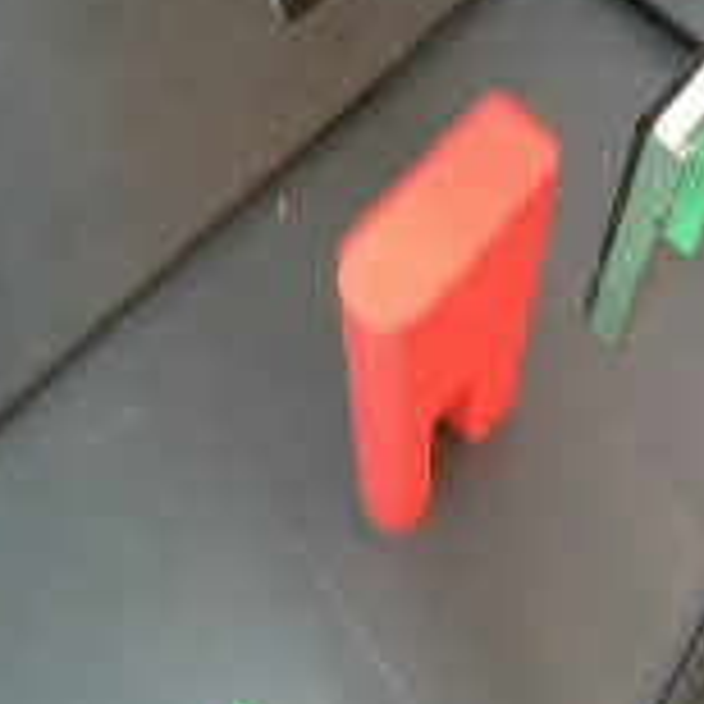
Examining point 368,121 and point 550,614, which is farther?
point 368,121

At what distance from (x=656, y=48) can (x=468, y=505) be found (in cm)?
20.0

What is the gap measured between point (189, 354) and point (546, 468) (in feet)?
0.452

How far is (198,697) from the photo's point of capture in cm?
23.5

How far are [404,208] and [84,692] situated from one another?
0.515ft

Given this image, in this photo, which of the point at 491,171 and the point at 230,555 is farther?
the point at 230,555

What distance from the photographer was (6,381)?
26.7 cm

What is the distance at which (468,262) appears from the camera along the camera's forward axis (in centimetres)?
16.9

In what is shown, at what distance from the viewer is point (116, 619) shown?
0.806 ft

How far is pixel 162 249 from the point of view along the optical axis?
286 mm

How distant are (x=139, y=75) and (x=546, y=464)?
0.187m

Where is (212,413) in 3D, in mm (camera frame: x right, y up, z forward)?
(-51, -17, 272)

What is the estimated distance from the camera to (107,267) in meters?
0.278

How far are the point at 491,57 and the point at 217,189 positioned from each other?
14.0 centimetres

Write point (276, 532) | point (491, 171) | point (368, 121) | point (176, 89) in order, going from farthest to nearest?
point (368, 121)
point (176, 89)
point (276, 532)
point (491, 171)

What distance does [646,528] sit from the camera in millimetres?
243

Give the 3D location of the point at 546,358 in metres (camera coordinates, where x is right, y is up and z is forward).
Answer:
(0.074, -0.002, 0.270)

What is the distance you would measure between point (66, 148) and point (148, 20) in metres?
0.048

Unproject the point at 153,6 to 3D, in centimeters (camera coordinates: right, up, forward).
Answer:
(-7.7, 10.0, 27.3)

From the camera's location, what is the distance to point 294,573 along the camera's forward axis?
247 millimetres

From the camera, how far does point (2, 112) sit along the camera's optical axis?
255mm

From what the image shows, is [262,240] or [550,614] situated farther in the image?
[262,240]

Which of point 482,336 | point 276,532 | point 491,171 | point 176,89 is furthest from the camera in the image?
point 176,89
